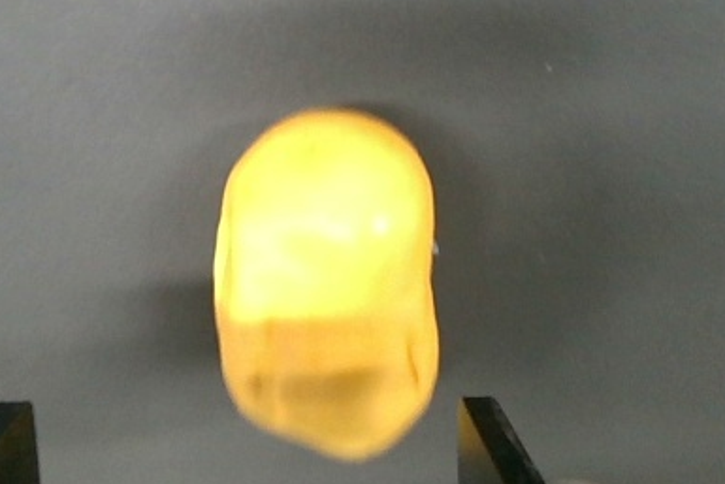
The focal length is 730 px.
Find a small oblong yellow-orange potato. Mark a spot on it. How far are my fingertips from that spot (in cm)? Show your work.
Where the fingertips would meet: at (250, 447), depth ≈ 16.4 cm
Small oblong yellow-orange potato: at (324, 319), depth ≈ 17.0 cm
Ahead = object depth − fingertip depth = 17.0 − 16.4 = 0.6 cm
Right of the fingertips ≈ 1.7 cm
Down from the fingertips ≈ -2.8 cm
Straight-line distance = √(ahead² + right² + down²) = √(0.6² + 1.7² + (-2.8)²) = 3.3 cm
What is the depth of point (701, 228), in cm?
20.7
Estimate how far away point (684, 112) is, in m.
0.197
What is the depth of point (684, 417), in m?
0.224
